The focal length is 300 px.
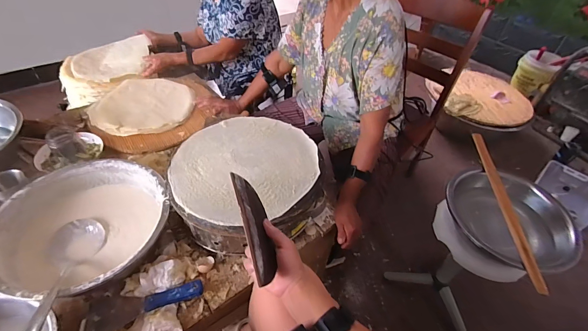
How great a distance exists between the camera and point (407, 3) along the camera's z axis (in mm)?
1121

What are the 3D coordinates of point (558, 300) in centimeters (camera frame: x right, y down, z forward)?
(94.1, 48.0, 108.7)

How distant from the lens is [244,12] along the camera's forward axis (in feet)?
4.022

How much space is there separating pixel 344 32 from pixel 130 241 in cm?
73.8

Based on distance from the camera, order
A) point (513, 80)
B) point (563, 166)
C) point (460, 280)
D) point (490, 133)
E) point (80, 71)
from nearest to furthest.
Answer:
point (460, 280), point (80, 71), point (563, 166), point (490, 133), point (513, 80)

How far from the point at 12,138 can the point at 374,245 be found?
1.274m

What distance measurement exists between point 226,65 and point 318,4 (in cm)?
68.5

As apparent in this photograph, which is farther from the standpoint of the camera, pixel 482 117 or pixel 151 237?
pixel 482 117

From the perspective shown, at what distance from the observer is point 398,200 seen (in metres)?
1.534

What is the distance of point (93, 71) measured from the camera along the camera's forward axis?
4.074 ft

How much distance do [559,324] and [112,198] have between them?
1.472 m

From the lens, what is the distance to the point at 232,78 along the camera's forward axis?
1.434m

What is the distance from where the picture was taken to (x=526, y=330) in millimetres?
1035

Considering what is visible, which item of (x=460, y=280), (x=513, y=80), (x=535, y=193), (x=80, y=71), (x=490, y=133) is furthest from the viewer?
(x=513, y=80)

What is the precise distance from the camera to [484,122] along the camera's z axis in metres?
1.458

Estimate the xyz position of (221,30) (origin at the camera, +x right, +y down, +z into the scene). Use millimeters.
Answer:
(-309, -573, 1299)

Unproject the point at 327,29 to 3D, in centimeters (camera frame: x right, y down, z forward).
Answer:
(9.2, -37.1, 83.1)

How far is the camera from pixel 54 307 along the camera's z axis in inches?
24.51

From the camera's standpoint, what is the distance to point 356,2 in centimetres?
75.1

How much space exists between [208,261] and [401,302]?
0.766 m

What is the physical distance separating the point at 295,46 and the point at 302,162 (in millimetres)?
423

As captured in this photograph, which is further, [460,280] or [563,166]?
[563,166]

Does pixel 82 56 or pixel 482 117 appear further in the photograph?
pixel 482 117
